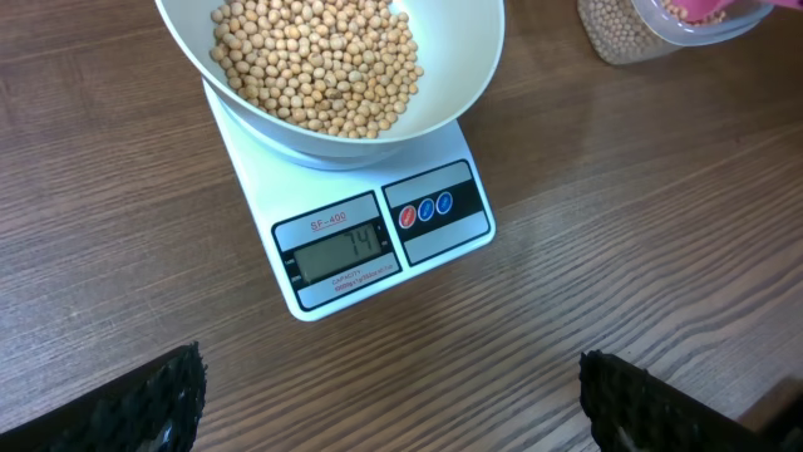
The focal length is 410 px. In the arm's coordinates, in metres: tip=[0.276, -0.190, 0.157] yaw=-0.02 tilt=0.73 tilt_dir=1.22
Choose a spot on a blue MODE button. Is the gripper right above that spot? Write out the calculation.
Blue MODE button: pixel (444, 200)
Where the gripper would land: (323, 338)
Error right in the image ≈ 0.075 m
Error up in the image ≈ 0.091 m
Image right, in the arm's axes = (cos(yaw), sin(yaw)) = (cos(-0.02), sin(-0.02)) = (1.000, -0.020)
Image up, in the arm's axes = (-sin(yaw), cos(yaw)) = (0.020, 1.000)
Move = error right × image right + error up × image up = 0.075 × (1.000, -0.020) + 0.091 × (0.020, 1.000) = (0.077, 0.089) m
Goal = tip + move = (0.276, -0.190) + (0.077, 0.089) = (0.353, -0.101) m
Length of the move = √(0.077² + 0.089²) = 0.118 m
Lined up (within 0.02 m)? 0.118 ≥ 0.02, so no
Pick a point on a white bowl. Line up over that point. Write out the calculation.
White bowl: pixel (456, 25)
Where the gripper would land: (323, 338)
Error right in the image ≈ 0.060 m
Error up in the image ≈ 0.182 m
Image right, in the arm's axes = (cos(yaw), sin(yaw)) = (cos(-0.02), sin(-0.02)) = (1.000, -0.020)
Image up, in the arm's axes = (-sin(yaw), cos(yaw)) = (0.020, 1.000)
Move = error right × image right + error up × image up = 0.060 × (1.000, -0.020) + 0.182 × (0.020, 1.000) = (0.064, 0.181) m
Goal = tip + move = (0.276, -0.190) + (0.064, 0.181) = (0.340, -0.009) m
Length of the move = √(0.064² + 0.181²) = 0.192 m
Lined up before moving (within 0.02 m)? 0.192 ≥ 0.02, so no
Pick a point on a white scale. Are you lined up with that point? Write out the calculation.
White scale: pixel (364, 225)
Where the gripper would land: (323, 338)
Error right in the image ≈ 0.020 m
Error up in the image ≈ 0.069 m
Image right, in the arm's axes = (cos(yaw), sin(yaw)) = (cos(-0.02), sin(-0.02)) = (1.000, -0.020)
Image up, in the arm's axes = (-sin(yaw), cos(yaw)) = (0.020, 1.000)
Move = error right × image right + error up × image up = 0.020 × (1.000, -0.020) + 0.069 × (0.020, 1.000) = (0.021, 0.069) m
Goal = tip + move = (0.276, -0.190) + (0.021, 0.069) = (0.297, -0.121) m
Length of the move = √(0.021² + 0.069²) = 0.072 m
Lined up (within 0.02 m)? 0.072 ≥ 0.02, so no
